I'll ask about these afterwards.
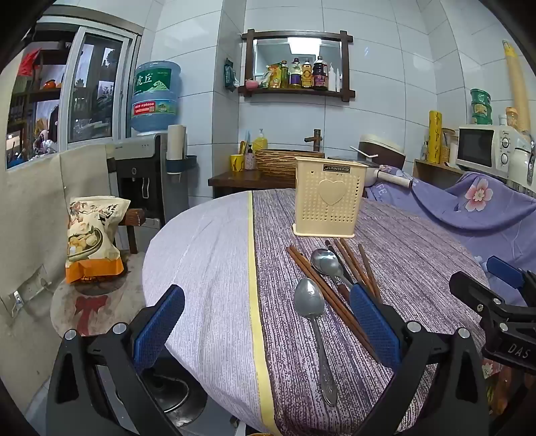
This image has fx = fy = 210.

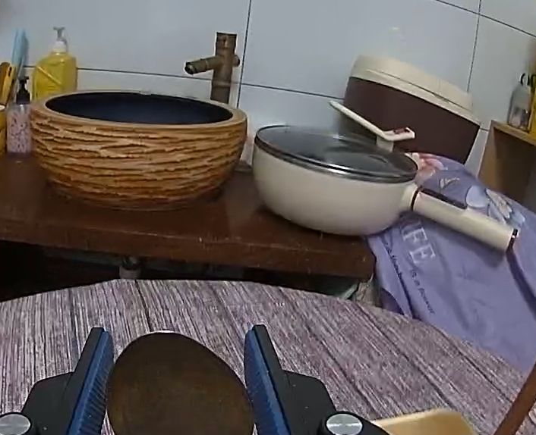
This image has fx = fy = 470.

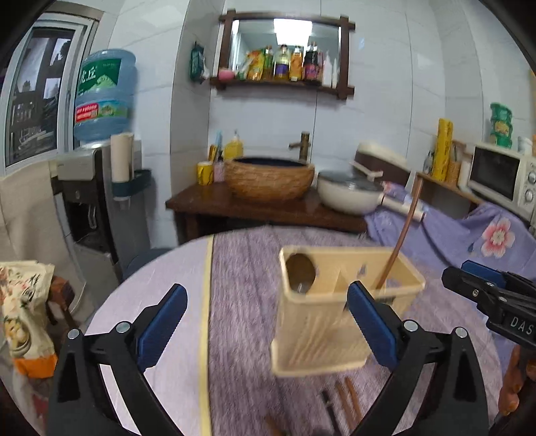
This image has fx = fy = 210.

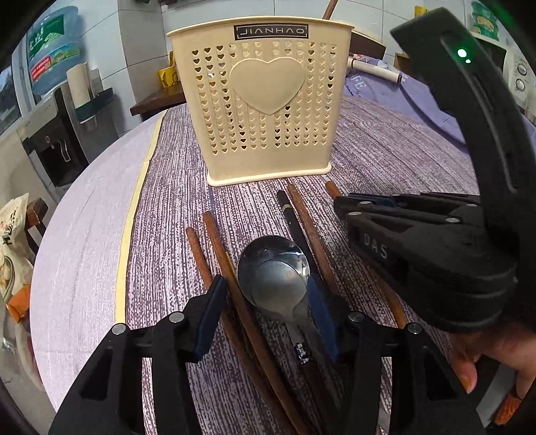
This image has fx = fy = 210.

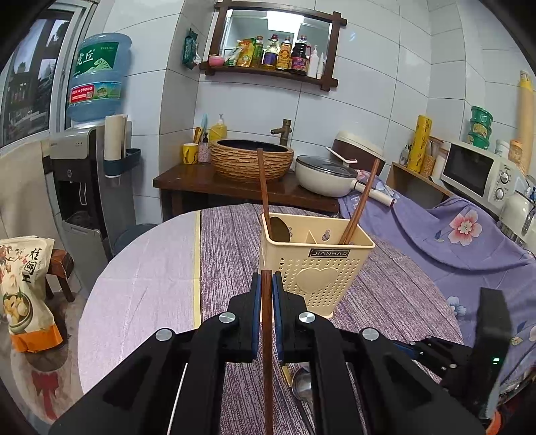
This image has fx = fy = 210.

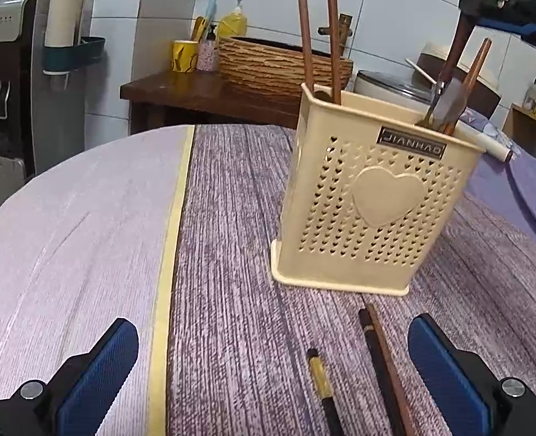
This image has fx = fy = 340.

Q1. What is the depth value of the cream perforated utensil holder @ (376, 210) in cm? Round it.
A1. 24 centimetres.

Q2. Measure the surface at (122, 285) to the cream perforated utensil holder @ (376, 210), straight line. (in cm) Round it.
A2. 20 centimetres.

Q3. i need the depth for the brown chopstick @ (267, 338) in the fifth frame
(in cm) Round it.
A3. 11 centimetres.

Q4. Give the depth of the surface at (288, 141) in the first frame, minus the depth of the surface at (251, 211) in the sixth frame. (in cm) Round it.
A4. 93 centimetres.

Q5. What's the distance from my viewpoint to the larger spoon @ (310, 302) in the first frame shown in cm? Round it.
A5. 22 centimetres.

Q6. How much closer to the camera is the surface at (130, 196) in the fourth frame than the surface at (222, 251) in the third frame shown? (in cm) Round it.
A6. 25 centimetres.

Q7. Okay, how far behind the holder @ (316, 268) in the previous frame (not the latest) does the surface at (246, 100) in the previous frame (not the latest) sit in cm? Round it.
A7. 76 centimetres.

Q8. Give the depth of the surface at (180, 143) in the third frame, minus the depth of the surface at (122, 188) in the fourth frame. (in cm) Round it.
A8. 58 centimetres.

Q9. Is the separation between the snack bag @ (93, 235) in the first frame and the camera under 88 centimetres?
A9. Yes.

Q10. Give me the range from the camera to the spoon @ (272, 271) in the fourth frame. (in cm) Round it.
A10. 11 centimetres.

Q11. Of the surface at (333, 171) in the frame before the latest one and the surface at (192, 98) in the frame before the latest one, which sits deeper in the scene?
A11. The surface at (192, 98) in the frame before the latest one.

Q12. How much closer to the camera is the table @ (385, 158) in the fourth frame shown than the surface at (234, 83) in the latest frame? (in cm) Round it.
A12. 59 centimetres.

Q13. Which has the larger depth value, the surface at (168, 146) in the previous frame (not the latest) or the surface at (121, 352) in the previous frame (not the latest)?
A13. The surface at (168, 146) in the previous frame (not the latest).

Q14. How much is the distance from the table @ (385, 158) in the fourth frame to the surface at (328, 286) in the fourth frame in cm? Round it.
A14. 20 centimetres.

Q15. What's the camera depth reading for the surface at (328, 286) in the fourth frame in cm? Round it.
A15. 13 centimetres.

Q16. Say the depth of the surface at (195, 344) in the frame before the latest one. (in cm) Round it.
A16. 6 centimetres.

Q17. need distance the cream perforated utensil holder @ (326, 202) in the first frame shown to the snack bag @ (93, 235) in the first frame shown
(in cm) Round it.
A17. 54 centimetres.

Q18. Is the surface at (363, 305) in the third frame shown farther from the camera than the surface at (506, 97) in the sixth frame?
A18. No.

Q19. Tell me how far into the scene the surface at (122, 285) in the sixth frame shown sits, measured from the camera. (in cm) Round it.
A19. 24 centimetres.

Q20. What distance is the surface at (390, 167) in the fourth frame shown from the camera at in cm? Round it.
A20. 22 centimetres.

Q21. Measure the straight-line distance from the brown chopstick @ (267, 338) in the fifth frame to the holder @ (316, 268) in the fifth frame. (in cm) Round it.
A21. 15 centimetres.

